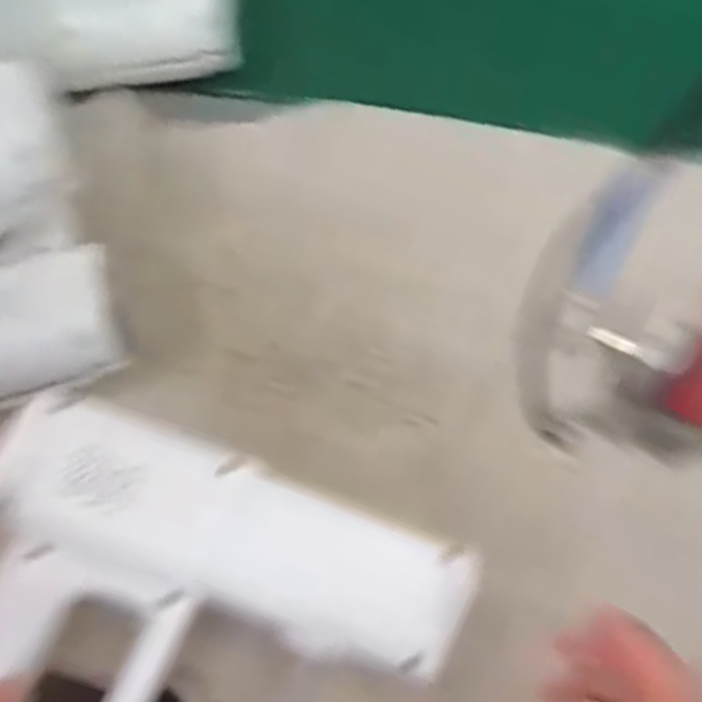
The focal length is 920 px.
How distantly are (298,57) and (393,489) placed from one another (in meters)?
0.460

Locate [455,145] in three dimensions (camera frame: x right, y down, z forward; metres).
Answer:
(0.061, -0.119, 0.550)

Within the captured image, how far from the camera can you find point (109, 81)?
22.68 inches

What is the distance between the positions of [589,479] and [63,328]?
296mm

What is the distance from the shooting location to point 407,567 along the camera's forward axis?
389mm

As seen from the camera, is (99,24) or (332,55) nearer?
(99,24)

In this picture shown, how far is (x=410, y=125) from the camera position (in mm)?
568

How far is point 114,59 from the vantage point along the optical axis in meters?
0.575

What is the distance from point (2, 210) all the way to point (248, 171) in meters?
0.156

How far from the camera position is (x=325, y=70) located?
0.823 metres

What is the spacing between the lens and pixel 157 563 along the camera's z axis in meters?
0.383

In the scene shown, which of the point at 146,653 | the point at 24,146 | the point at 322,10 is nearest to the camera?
the point at 146,653

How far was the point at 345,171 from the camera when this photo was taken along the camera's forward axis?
575 millimetres

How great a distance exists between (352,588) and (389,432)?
0.121 metres

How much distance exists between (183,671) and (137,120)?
0.333m

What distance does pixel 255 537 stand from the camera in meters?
0.385

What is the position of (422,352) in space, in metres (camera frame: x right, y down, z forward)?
(0.040, 0.001, 0.513)

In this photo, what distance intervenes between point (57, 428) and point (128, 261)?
15.2cm

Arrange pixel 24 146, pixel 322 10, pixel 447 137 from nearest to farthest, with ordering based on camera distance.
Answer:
pixel 24 146 → pixel 447 137 → pixel 322 10

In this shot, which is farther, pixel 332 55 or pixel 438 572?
pixel 332 55

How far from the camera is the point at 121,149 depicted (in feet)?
1.908

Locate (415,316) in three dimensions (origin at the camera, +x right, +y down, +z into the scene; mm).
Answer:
(37, -19, 525)
